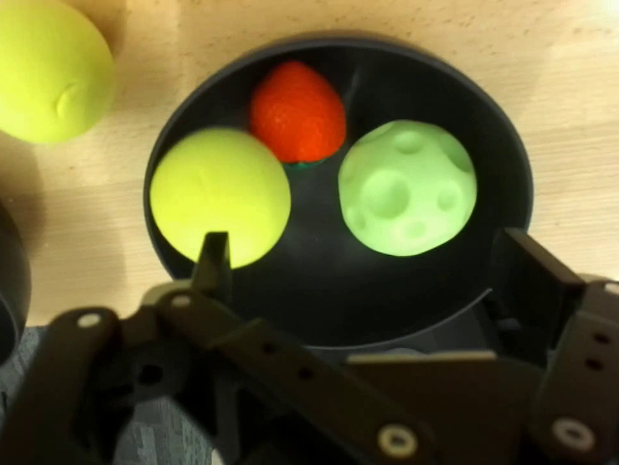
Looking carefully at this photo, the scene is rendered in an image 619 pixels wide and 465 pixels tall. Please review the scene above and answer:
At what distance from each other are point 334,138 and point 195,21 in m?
0.084

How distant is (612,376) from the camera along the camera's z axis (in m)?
0.079

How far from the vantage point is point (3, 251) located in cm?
25.6

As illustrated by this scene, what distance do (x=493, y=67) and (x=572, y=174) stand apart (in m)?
0.083

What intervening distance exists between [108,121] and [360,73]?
13.6 cm

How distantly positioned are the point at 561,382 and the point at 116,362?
3.26 inches

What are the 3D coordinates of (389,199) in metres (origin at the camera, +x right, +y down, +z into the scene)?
(0.035, -0.015, 0.209)

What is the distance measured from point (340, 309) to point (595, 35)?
184 millimetres

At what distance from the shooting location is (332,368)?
0.266ft

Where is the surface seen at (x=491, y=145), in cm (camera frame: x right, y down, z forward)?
(7.6, -3.7, 20.3)

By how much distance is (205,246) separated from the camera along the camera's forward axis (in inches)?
5.43

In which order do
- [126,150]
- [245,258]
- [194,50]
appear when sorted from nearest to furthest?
[245,258] → [194,50] → [126,150]

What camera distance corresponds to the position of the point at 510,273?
0.487 feet

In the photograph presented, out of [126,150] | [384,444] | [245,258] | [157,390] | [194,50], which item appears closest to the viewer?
[384,444]

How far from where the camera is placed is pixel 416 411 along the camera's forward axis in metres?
0.080

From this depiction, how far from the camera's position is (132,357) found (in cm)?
9.9

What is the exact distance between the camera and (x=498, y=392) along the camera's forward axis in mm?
85

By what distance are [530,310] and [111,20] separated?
213 millimetres

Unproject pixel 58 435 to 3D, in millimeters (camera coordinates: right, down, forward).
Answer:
(-38, 31, 71)

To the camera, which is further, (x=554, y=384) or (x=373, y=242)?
(x=373, y=242)

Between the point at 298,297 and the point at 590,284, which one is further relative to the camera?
the point at 298,297

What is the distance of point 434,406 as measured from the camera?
82 millimetres
